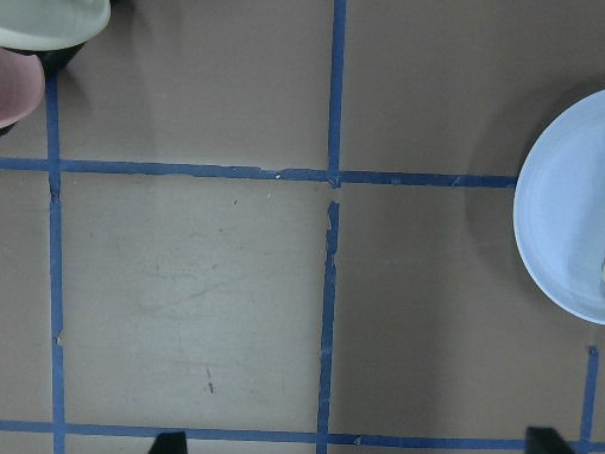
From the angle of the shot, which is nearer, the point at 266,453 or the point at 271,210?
the point at 271,210

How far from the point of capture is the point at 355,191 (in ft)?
1.566

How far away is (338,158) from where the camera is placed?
1.553 ft

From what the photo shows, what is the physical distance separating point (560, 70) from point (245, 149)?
269 mm

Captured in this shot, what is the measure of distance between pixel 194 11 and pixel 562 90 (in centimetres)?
31.0

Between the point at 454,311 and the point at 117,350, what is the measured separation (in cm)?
30.7

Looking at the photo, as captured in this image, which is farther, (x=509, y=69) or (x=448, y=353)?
(x=448, y=353)

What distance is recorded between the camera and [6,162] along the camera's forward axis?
0.479 metres

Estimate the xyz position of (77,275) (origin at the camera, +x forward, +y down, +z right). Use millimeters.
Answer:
(495, 43, -198)

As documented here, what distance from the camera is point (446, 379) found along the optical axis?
1.649 feet

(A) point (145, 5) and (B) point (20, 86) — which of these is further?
(A) point (145, 5)

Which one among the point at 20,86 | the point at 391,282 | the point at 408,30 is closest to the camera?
the point at 20,86

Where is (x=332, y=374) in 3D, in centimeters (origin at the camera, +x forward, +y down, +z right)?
(50.5, 13.5, 2.7)

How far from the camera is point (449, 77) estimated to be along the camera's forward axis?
0.460m

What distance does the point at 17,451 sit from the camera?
1.714 ft

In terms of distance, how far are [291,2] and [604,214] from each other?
1.042ft

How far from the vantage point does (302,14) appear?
45.5 cm

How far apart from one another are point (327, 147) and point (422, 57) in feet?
0.350

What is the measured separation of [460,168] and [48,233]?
1.184 ft

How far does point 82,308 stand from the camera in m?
0.500

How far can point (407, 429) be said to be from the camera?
1.676ft

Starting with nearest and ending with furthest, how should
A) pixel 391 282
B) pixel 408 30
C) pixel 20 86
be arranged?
pixel 20 86, pixel 408 30, pixel 391 282

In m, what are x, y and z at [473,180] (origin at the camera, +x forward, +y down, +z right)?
(0.474, -0.040, 0.147)
